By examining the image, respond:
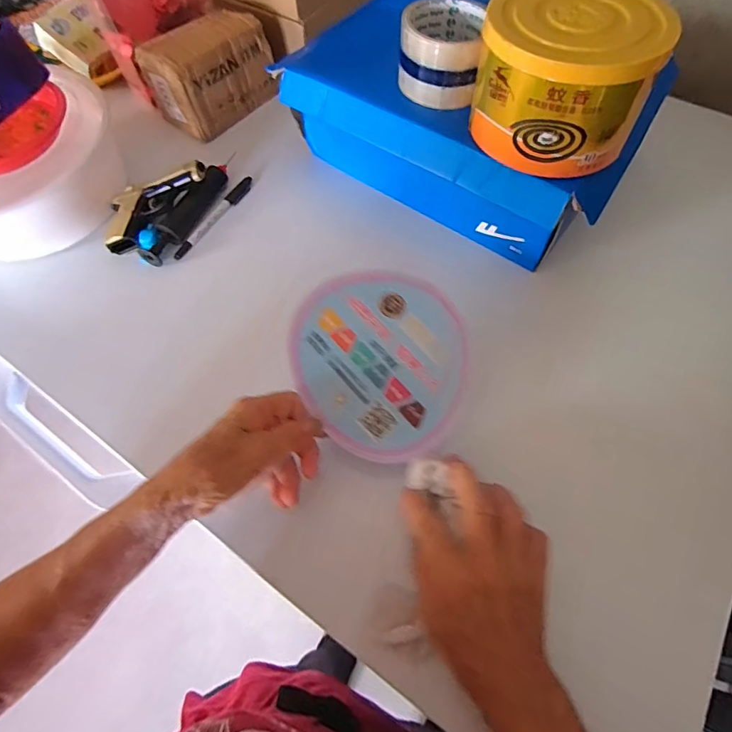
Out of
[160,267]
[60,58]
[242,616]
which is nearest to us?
[160,267]

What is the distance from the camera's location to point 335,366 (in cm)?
39.4

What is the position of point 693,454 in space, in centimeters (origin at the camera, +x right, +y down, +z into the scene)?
(29.4, 7.4, 42.4)

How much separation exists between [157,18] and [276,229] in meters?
0.311

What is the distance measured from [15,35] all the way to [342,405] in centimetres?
48.4

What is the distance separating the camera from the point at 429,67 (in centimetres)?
40.1

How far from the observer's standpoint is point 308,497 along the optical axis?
1.331 ft

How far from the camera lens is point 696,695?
1.137 ft

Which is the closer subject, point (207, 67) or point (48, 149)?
point (48, 149)

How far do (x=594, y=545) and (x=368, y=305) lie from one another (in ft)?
0.941

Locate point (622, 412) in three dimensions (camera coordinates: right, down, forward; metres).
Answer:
(0.257, 0.041, 0.470)

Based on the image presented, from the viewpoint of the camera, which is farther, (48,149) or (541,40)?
(48,149)

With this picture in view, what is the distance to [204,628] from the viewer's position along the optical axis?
1.215 meters

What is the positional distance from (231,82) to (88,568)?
54.5 cm

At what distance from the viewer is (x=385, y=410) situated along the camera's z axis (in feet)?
1.269

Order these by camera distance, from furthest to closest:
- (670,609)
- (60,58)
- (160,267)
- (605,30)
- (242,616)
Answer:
(242,616) → (60,58) → (160,267) → (670,609) → (605,30)

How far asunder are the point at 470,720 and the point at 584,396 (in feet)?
0.984

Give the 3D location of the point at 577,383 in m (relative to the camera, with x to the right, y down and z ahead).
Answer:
(0.225, 0.013, 0.495)

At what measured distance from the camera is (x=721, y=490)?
1.317 feet

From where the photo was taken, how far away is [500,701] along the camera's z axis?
1.032 ft

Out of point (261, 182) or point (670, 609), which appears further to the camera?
point (261, 182)

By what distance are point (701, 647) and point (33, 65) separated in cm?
78.2

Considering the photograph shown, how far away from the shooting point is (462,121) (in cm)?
40.4
